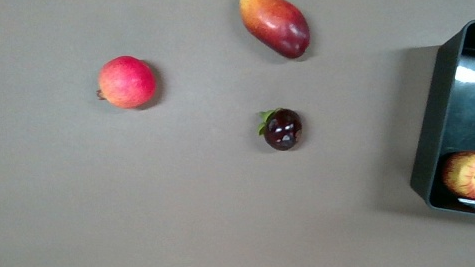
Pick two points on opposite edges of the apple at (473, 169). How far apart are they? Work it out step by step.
True size ≈ 6.9 cm
Edge pixels: (473, 151), (473, 199)
Apparent size = 199 - 151 = 48 px
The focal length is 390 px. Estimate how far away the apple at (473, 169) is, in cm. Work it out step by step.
Depth = focal length · true size / apparent size = 390 · 6.9 / 48 = 56.1 cm
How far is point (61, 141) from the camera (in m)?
0.638
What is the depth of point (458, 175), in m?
0.546
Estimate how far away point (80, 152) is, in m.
0.639
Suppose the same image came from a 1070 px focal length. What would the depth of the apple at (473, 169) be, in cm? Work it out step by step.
Depth = focal length · true size / apparent size = 1070 · 6.9 / 48 = 153.8 cm
